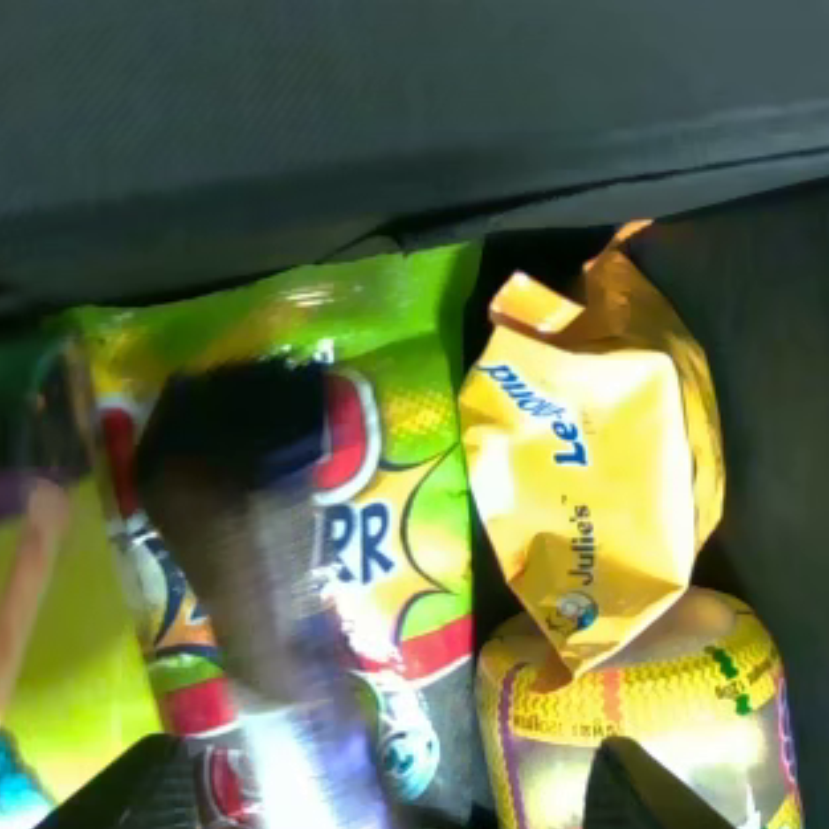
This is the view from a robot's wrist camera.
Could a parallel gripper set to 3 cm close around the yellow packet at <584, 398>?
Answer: No
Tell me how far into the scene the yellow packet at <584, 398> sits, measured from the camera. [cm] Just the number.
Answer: 14
